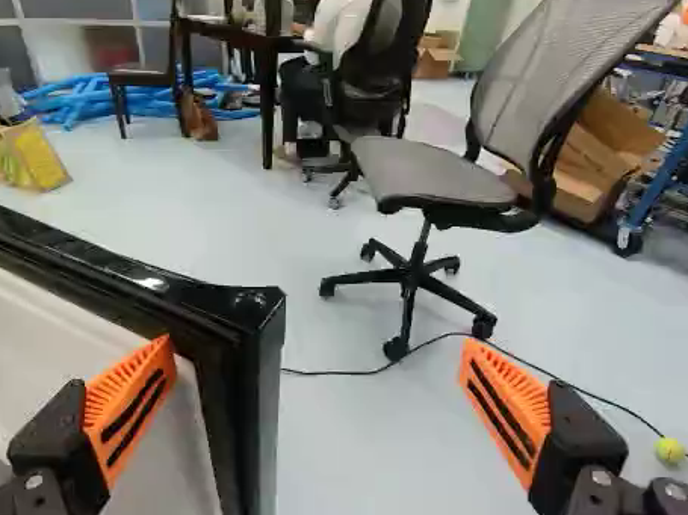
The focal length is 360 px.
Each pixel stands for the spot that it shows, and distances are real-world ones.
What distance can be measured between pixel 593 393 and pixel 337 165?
1.80 m

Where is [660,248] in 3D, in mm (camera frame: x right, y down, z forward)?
(1766, -47, 2138)

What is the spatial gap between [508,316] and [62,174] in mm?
2349

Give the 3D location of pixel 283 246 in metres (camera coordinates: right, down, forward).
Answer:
(-0.286, -0.046, 1.672)

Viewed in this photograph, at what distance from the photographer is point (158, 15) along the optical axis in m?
3.19

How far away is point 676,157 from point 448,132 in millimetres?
2283

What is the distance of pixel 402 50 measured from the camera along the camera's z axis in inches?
70.55

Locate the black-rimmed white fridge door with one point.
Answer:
(46, 320)

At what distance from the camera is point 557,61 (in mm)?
1013

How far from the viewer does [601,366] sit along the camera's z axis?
130.4cm

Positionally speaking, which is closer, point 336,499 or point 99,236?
point 336,499

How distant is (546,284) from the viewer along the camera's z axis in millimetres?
1691

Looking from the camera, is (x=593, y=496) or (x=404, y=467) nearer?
(x=593, y=496)

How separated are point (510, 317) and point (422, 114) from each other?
3.55 meters

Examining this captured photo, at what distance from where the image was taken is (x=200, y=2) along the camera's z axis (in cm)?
340.6

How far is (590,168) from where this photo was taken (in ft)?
6.98

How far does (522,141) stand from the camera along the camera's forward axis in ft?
3.47

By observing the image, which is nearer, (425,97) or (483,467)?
(483,467)
